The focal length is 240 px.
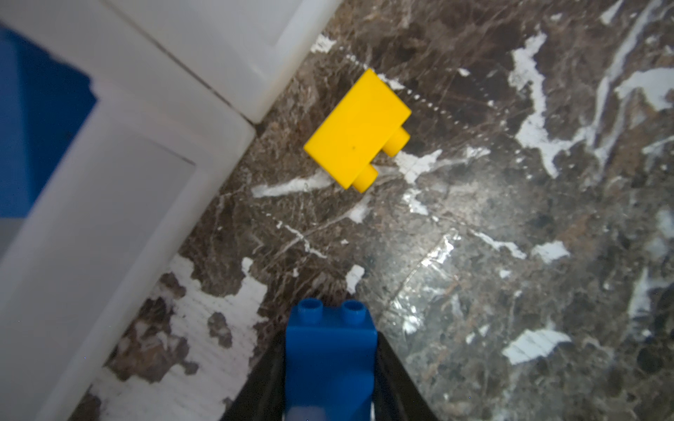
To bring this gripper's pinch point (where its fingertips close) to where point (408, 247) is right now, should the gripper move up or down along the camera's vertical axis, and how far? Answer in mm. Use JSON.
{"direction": "up", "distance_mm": 36}

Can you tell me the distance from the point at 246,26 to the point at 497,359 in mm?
141

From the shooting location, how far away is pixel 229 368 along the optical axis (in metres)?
0.10

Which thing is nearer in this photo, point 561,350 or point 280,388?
point 280,388

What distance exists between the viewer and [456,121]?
92 mm

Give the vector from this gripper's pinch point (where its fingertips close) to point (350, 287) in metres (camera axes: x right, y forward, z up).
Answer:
(0.010, 0.003, 0.021)

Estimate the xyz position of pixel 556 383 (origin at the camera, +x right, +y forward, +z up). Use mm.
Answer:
(99, 103, -71)

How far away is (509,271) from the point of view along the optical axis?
0.10m

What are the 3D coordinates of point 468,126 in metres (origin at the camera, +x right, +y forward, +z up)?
(0.054, 0.092, 0.030)

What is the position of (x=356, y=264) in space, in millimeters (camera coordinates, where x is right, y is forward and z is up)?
(11, 96, -21)

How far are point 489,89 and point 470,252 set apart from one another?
0.06 meters

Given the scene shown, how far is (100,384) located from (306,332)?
0.09 m

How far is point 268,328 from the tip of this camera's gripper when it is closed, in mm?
25

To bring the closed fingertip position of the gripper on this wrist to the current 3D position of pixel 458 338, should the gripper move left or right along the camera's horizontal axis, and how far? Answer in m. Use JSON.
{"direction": "right", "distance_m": 0.055}

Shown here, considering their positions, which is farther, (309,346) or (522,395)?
(522,395)

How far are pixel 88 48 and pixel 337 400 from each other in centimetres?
10.7

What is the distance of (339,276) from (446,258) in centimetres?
4.4

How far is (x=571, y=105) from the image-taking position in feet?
0.30

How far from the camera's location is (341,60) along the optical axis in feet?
0.29

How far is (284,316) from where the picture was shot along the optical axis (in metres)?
0.10

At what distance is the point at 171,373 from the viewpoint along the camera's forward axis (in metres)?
0.10

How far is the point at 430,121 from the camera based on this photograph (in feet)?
0.30

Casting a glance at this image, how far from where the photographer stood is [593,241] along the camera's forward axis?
0.319ft

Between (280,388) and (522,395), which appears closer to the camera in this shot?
(280,388)

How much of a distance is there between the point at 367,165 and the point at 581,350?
0.12m
